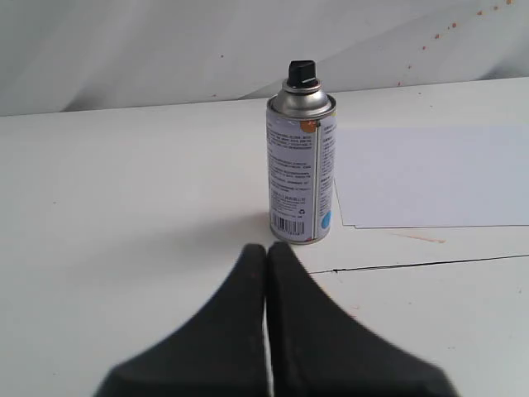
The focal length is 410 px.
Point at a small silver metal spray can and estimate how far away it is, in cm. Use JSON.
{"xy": [300, 169], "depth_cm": 33.7}
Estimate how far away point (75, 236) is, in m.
0.412
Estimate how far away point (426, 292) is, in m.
0.334
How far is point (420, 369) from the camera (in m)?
0.063
